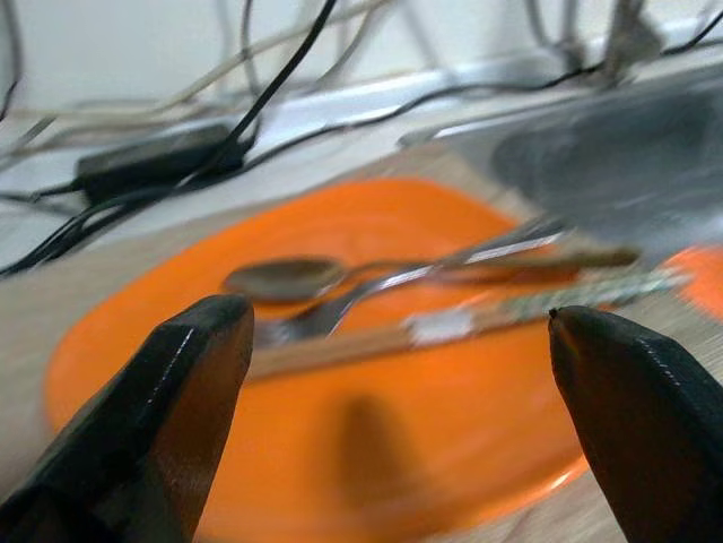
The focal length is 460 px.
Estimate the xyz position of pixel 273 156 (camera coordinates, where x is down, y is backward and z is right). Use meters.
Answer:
(-0.107, -0.413, -0.084)

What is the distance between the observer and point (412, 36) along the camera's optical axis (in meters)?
0.447

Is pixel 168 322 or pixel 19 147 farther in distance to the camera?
pixel 19 147

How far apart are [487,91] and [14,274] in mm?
444

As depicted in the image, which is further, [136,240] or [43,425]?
[136,240]

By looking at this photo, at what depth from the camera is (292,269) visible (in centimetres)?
24.7

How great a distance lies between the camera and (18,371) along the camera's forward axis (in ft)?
0.692

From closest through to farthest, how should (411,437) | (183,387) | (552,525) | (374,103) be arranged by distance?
(183,387) → (552,525) → (411,437) → (374,103)

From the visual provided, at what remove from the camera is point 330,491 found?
14.5 cm

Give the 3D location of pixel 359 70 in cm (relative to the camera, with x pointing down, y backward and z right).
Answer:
(-20.0, -44.6, -0.7)

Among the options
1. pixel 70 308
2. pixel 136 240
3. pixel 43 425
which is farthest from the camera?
pixel 136 240

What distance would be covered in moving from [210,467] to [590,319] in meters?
0.075

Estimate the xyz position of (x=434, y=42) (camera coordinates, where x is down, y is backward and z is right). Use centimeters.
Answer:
(-23.3, -45.7, 6.8)

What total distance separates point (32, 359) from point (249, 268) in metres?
0.109

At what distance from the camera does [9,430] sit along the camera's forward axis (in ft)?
0.614

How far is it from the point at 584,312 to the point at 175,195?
1.153 feet

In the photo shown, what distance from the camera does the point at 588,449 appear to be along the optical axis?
0.285ft

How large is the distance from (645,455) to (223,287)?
213mm

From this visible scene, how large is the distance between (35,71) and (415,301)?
0.359 meters

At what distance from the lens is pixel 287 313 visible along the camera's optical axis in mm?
223

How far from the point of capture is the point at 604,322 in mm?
85

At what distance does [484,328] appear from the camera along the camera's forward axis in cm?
18.9
